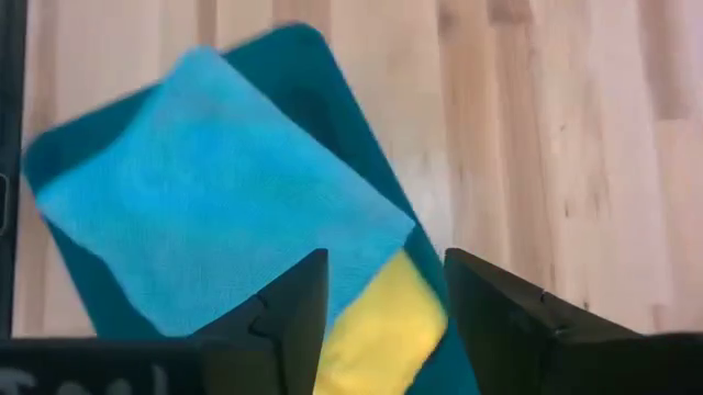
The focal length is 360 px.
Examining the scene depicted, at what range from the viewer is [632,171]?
286 mm

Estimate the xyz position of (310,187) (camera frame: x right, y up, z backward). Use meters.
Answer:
(-0.024, 0.007, -0.205)

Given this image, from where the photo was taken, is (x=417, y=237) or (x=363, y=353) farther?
(x=417, y=237)

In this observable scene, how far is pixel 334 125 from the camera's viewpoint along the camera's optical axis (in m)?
0.27

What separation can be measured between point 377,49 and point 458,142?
0.10 metres

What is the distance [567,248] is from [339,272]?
194 mm

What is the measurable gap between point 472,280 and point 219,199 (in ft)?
0.51

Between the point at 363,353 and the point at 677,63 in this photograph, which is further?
the point at 677,63

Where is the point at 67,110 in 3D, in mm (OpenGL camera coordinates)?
(-212, 66, -263)

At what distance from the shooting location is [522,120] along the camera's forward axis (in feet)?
0.94

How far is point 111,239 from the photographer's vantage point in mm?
191

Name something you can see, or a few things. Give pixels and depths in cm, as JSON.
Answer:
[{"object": "yellow towel", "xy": [379, 330], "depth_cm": 20.0}, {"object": "sky-blue towel", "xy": [221, 209], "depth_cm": 19.9}]

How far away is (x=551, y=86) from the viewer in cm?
29.0

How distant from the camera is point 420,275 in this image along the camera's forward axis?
21.7cm

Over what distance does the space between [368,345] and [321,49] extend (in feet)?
0.70

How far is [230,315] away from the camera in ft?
0.21

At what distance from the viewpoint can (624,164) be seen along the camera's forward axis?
0.29 meters

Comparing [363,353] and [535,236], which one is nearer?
[363,353]
